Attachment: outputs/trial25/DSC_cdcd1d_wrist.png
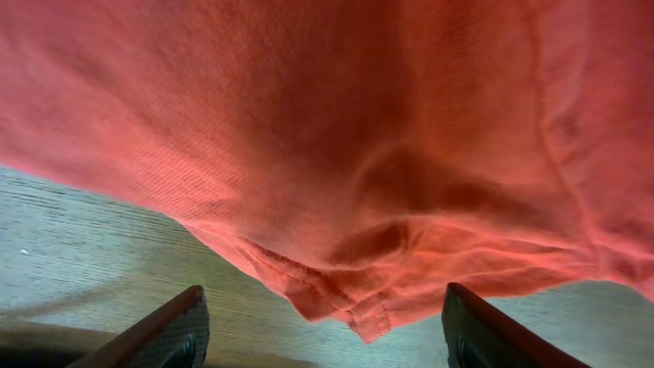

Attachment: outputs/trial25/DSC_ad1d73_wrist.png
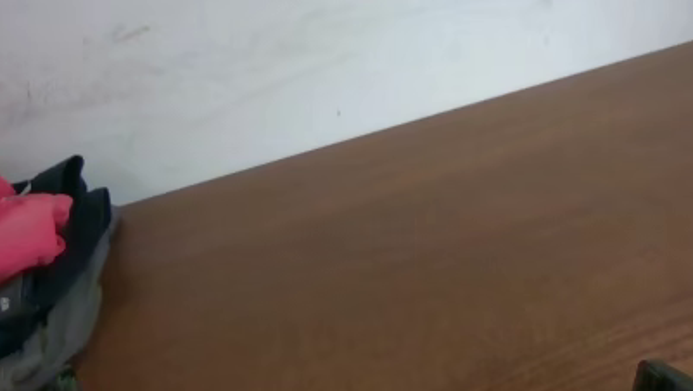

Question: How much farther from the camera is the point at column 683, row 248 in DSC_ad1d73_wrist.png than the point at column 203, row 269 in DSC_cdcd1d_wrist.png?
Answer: 0.238 m

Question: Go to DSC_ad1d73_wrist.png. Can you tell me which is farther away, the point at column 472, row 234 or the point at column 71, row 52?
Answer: the point at column 71, row 52

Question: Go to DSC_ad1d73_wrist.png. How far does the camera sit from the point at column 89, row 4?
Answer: roughly 0.527 m

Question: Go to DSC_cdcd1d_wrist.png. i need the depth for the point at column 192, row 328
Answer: roughly 0.085 m

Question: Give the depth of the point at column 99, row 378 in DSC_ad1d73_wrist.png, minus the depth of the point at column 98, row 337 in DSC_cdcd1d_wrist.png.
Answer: 0.212 m

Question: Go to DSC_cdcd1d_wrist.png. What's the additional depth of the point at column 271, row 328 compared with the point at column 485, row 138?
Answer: roughly 0.069 m

